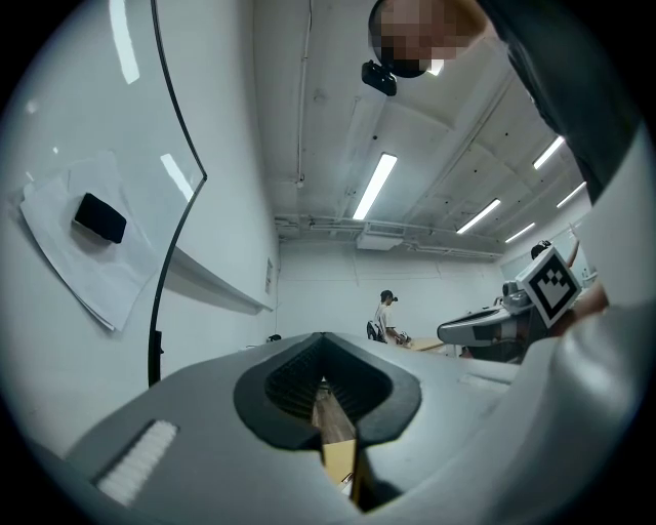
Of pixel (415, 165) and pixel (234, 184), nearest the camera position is pixel (234, 184).
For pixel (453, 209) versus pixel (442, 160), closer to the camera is pixel (442, 160).
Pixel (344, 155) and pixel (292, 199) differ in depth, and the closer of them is pixel (344, 155).
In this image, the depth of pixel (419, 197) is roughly 2.77 m.
